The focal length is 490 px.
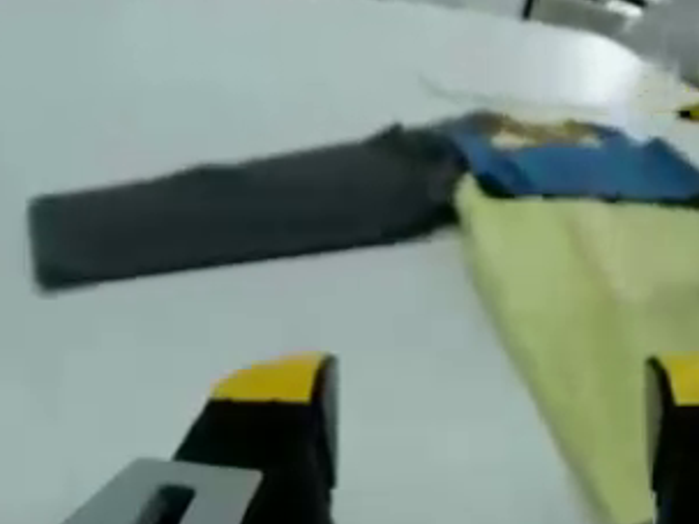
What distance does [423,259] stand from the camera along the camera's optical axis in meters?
0.32

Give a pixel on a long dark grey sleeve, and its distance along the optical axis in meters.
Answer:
[229, 208], 0.333 meters

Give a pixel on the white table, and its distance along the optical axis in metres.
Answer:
[77, 75], 0.482 metres

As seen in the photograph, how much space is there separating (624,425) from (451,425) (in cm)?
9.0

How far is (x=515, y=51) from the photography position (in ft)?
2.73

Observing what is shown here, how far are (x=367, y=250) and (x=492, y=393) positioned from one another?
0.13 metres

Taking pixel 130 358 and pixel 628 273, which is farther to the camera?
pixel 628 273

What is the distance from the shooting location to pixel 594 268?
31.6 cm

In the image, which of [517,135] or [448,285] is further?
[517,135]

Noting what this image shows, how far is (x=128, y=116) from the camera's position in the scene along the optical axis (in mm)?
423

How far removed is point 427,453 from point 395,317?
0.09 meters

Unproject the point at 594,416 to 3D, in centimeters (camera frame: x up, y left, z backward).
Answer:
(-8.5, -11.8, -22.2)

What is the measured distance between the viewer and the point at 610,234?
354 mm

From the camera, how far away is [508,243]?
33.2 cm

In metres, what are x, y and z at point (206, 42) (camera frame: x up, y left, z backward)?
(0.287, 0.216, -0.621)

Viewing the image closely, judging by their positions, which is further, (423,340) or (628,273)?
(628,273)

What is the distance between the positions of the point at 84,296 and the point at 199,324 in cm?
7.4

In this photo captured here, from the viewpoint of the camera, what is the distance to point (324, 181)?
1.233 feet

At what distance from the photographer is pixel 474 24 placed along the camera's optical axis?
0.98 m
